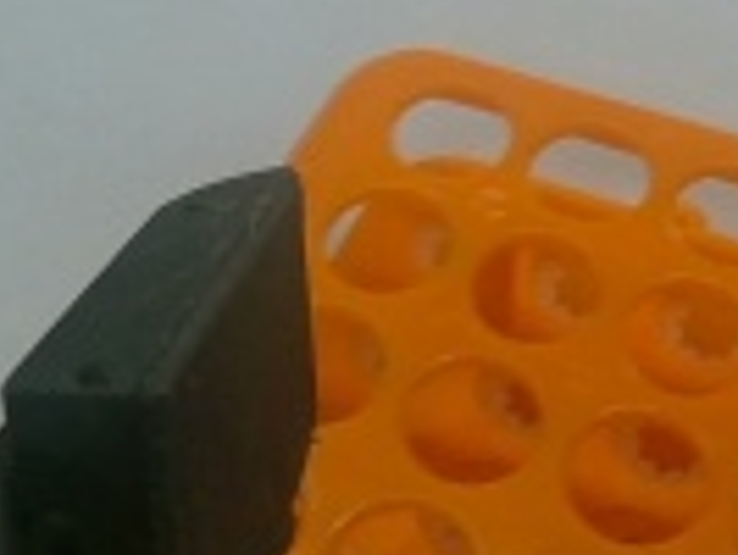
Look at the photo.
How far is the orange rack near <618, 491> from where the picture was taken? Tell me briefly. Somewhere near 5.9 in.
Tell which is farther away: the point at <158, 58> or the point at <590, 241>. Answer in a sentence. The point at <158, 58>, it's more distant.
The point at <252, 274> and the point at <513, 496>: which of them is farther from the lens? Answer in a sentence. The more distant is the point at <513, 496>.
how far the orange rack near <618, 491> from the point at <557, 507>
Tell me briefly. Approximately 0.3 in.
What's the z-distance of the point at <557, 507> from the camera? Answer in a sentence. The camera is 5.8 in from the point at <557, 507>.
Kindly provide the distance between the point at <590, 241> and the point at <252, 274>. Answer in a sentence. My estimate is 3.7 in.
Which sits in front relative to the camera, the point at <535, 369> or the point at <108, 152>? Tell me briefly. Going with the point at <535, 369>.
